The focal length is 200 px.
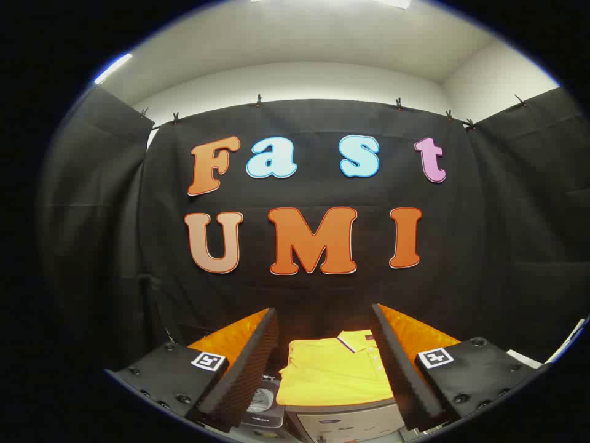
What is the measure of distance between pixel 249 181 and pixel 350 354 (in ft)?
2.803

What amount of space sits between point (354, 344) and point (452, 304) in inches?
29.67

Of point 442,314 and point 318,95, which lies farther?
point 318,95

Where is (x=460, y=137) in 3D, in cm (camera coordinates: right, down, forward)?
(100.4, -63.9, 84.2)

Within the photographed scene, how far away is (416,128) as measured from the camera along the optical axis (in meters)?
0.874

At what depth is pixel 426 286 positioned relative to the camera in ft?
2.524

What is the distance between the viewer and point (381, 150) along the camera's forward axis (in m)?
0.866

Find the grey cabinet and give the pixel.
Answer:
(350, 418)

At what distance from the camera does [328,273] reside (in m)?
0.815

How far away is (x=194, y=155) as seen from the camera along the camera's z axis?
3.133 ft

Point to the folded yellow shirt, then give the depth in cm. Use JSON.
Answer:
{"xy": [332, 372], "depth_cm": 32.6}

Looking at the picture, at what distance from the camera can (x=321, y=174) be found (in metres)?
0.873

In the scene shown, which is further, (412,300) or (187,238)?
(187,238)

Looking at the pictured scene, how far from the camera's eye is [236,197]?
0.896m

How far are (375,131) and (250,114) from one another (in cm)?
68.3

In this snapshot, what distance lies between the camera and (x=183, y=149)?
0.967 m

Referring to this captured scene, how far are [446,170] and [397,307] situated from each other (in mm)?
866

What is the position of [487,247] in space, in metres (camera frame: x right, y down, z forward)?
(1.092, 0.157, 0.750)
